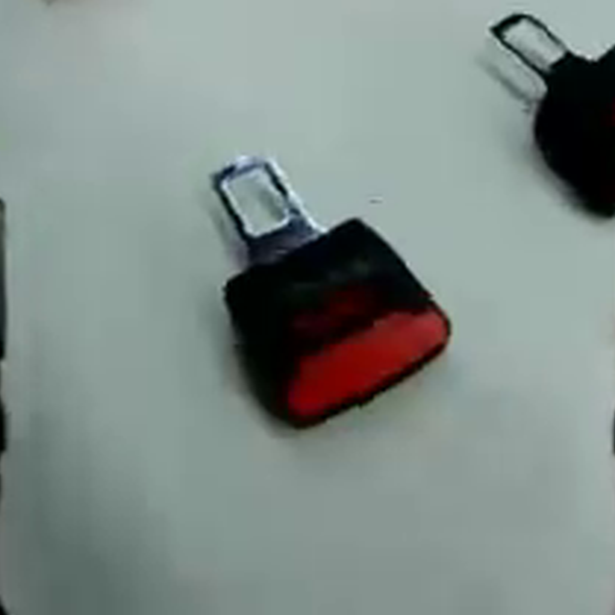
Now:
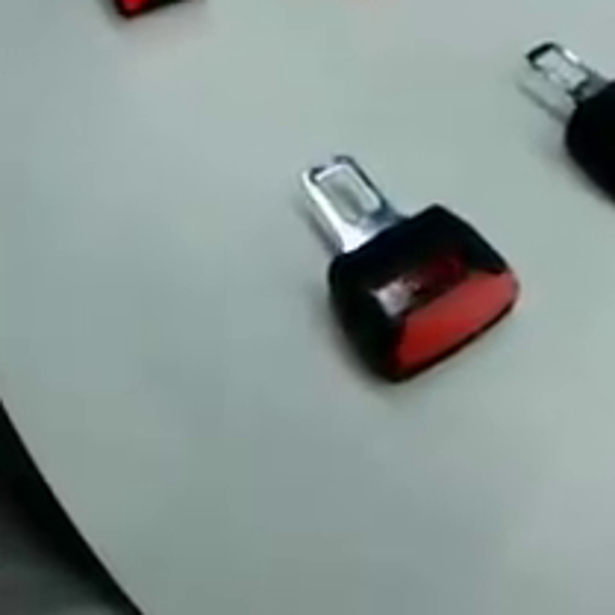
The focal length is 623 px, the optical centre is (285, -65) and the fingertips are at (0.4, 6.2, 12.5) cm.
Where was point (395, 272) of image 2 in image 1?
[302, 302]
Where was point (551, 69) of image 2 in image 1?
[522, 45]
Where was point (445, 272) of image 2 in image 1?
[360, 305]
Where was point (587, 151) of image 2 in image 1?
[558, 148]
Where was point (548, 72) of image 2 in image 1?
[518, 48]
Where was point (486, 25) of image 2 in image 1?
out of view
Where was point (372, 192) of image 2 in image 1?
[284, 202]
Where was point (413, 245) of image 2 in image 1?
[324, 270]
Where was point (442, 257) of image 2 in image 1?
[357, 287]
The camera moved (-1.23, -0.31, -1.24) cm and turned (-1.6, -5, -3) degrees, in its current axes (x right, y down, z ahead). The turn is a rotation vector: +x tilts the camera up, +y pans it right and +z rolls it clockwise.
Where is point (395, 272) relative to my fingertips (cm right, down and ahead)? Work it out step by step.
In image 1: (302, 302)
Lens distortion: too large to triangulate
Depth ≈ 16.9 cm
Right of the camera ≈ 3.4 cm
Down from the camera ≈ 10.3 cm
From the fingertips = (right, down, depth) - fingertips = (3.4, 10.3, 16.9) - (0.4, 6.2, 12.5) = (3.0, 4.1, 4.4) cm
Would closing now pinch that exact spot? no
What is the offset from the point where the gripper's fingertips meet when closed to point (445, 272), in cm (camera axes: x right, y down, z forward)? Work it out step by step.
In image 1: (360, 305)
Lens distortion: too large to triangulate
Depth ≈ 16.6 cm
Right of the camera ≈ 4.9 cm
Down from the camera ≈ 10.3 cm
From the fingertips = (right, down, depth) - fingertips = (4.9, 10.3, 16.6) - (0.4, 6.2, 12.5) = (4.5, 4.1, 4.1) cm
Would closing now pinch that exact spot? no
